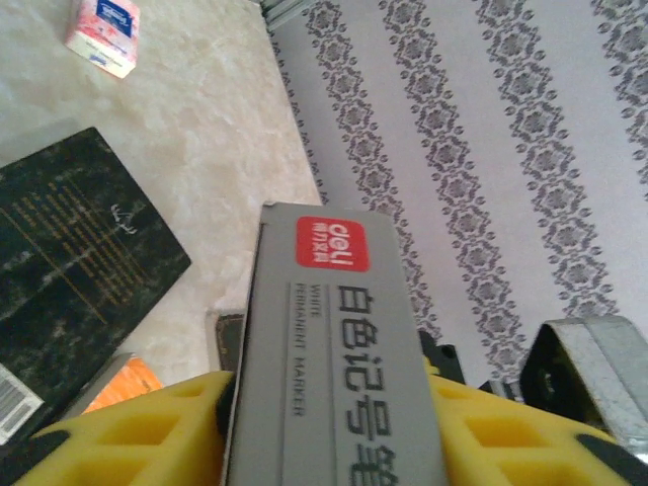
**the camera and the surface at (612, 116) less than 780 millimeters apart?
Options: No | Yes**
Yes

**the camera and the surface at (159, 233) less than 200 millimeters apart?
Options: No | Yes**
No

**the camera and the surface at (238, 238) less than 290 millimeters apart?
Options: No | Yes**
No

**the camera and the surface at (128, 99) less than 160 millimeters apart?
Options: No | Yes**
No

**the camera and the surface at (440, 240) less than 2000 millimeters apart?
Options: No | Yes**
Yes

